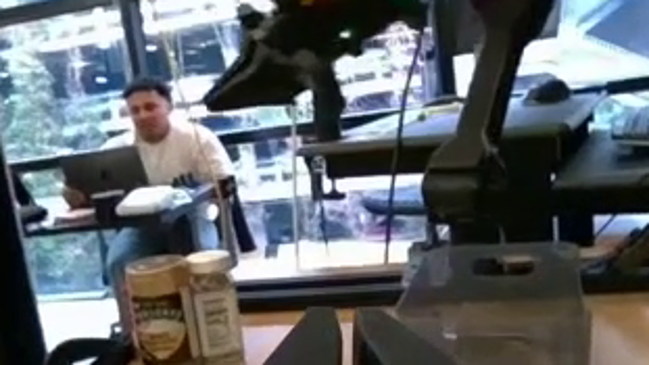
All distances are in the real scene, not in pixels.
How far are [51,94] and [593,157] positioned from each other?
119.08 inches

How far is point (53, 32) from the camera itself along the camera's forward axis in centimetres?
342.9

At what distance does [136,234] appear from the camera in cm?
208.3

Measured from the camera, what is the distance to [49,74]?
11.358 ft

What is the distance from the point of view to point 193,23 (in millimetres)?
3382

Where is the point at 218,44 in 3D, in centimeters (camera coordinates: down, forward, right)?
(-68.5, 338.7, -54.1)

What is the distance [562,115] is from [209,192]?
149.7cm

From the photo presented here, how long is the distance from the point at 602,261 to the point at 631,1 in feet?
9.801

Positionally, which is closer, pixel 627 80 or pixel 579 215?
pixel 579 215

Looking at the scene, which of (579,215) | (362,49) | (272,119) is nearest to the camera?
(362,49)

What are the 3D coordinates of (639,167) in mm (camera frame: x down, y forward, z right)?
(-20, 1035, 458)

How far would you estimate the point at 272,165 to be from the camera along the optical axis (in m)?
3.349

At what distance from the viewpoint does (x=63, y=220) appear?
2155 mm

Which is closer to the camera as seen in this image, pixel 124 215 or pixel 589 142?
pixel 589 142

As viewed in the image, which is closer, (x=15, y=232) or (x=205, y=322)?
(x=205, y=322)

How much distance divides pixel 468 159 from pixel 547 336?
292 millimetres

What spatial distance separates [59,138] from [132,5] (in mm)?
799

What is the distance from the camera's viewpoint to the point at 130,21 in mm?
3394

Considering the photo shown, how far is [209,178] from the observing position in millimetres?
2515

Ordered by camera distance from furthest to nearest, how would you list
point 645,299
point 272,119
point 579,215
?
point 272,119, point 579,215, point 645,299

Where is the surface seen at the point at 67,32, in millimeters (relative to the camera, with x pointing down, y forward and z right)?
(-775, 3422, -1330)

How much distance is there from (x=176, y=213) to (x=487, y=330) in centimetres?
172.7

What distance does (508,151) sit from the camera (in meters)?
1.078
